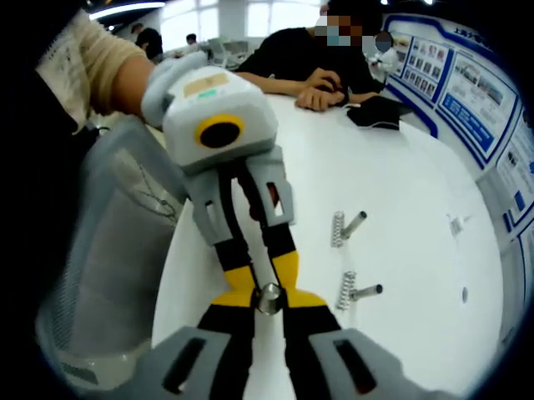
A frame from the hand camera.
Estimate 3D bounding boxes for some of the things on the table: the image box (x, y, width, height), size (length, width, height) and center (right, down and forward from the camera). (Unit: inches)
metal rod: [340, 211, 27, 29]; [0.6, 0.4, 2.3]; [4.4, 1.4, 8.3] in

